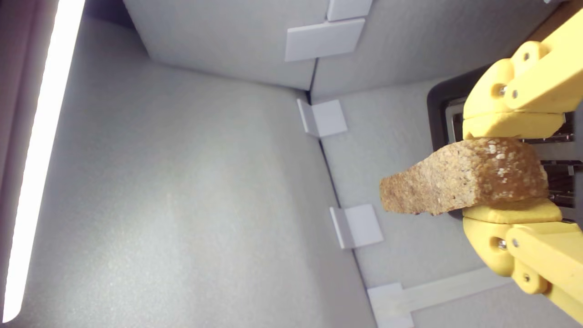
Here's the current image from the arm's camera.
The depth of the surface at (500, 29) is 65 centimeters.
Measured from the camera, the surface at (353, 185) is 69 centimeters away.
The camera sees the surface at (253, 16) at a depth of 49 centimeters.
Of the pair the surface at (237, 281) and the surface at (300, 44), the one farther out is the surface at (300, 44).
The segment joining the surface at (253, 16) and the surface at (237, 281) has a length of 36 centimeters.
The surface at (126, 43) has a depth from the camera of 48 centimeters.
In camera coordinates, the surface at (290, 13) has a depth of 50 centimeters.
